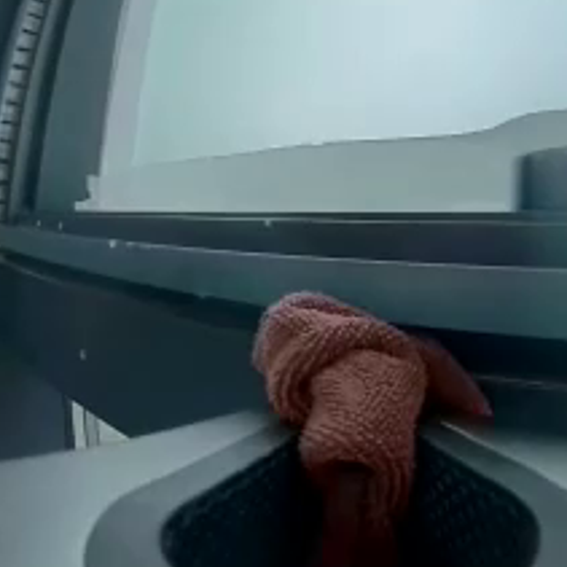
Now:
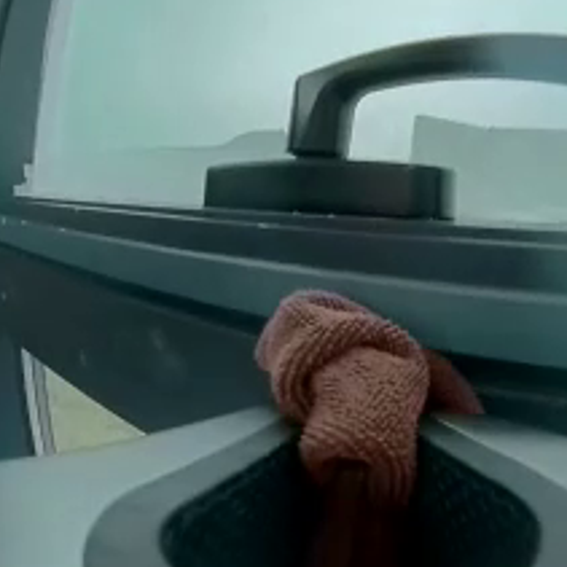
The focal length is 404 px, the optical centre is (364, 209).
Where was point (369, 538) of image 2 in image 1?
on the gripper
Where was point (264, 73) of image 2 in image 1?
[514, 51]
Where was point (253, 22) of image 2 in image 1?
out of view
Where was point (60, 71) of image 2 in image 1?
[139, 71]
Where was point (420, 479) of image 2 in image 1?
on the gripper
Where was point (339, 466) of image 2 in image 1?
on the gripper
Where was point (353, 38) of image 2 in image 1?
out of view
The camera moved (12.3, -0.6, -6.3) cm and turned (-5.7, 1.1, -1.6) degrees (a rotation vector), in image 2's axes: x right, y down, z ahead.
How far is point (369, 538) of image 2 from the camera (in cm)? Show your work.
In image 1: it moves with the camera, so can't triangulate
Depth by eye ≈ 7.7 cm
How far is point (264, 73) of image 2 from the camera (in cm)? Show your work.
In image 1: (514, 51)
Lens distortion: too large to triangulate
Depth by eye ≈ 22.4 cm
